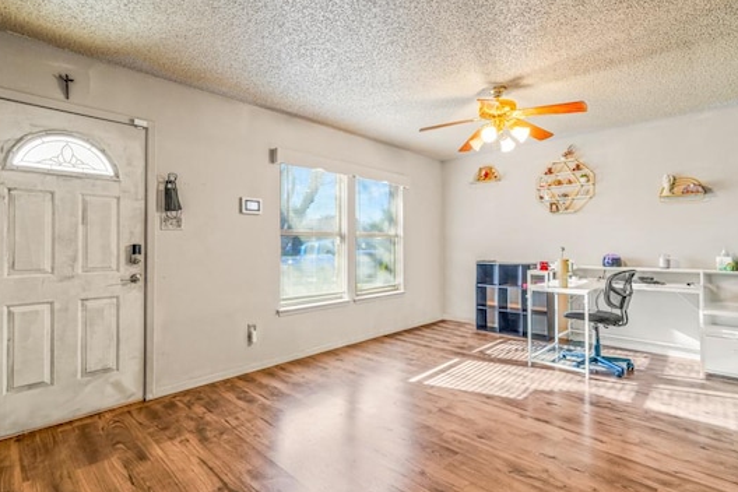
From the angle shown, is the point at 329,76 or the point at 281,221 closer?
the point at 329,76

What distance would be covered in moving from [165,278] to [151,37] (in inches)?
69.9

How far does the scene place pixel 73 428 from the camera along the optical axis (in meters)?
2.62

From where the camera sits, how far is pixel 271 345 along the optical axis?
3.96 metres

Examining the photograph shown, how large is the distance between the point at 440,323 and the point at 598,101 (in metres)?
3.55

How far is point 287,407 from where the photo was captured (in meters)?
2.97

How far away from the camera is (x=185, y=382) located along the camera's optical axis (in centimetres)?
331

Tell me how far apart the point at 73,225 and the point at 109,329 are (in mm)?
795

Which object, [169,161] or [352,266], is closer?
[169,161]

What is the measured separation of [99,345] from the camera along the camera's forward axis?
2859 millimetres

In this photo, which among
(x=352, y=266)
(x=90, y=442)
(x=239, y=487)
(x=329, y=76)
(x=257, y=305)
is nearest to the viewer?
(x=239, y=487)

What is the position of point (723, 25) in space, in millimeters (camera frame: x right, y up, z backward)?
(2173, 1350, -2436)

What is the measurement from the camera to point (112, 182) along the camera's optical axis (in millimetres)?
2913

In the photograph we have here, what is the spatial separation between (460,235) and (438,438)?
3.96 m

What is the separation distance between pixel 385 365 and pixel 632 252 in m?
3.12

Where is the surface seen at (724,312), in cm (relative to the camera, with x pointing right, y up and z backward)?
(309, -58, -345)

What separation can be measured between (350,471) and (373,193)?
3.65m

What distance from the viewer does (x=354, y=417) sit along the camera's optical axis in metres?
2.80

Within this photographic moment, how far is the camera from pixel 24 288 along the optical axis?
2.55 m

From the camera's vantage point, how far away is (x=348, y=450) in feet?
7.73

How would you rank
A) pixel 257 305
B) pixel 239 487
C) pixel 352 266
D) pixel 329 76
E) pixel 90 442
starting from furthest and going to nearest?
pixel 352 266 → pixel 257 305 → pixel 329 76 → pixel 90 442 → pixel 239 487

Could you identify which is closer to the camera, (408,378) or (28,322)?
(28,322)

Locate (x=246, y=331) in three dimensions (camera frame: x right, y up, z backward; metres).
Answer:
(-1.17, -0.83, -3.74)
